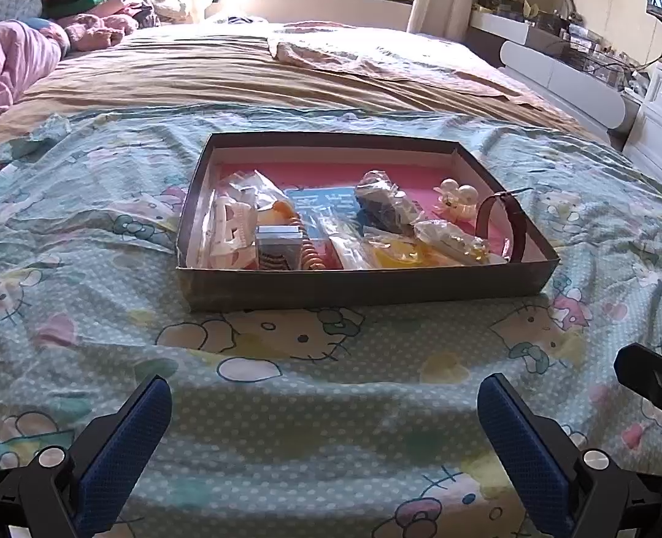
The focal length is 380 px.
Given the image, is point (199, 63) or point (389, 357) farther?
point (199, 63)

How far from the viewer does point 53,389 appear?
174 mm

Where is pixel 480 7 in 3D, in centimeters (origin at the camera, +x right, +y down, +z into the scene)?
(115.2, -200.2, 221.3)

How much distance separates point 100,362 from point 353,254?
190 millimetres

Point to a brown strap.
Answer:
(497,213)

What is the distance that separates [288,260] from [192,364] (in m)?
0.095

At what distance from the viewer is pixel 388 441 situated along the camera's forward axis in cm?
18.9

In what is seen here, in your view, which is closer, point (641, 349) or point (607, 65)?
point (641, 349)

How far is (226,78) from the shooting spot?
2.258ft

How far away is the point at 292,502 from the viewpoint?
0.157 m

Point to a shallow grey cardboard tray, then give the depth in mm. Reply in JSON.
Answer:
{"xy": [359, 288], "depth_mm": 255}

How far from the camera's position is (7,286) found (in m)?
0.223

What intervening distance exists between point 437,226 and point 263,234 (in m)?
0.134

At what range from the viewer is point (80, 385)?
0.182m

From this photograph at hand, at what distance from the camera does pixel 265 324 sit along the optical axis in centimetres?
24.6

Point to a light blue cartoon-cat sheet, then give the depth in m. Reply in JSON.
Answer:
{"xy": [323, 499], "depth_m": 0.160}

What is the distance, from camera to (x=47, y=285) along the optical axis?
9.29 inches

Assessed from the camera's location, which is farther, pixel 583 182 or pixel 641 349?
pixel 583 182

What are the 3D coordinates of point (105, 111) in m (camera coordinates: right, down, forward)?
(-0.390, -0.276, 0.532)

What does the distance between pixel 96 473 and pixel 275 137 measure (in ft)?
1.282
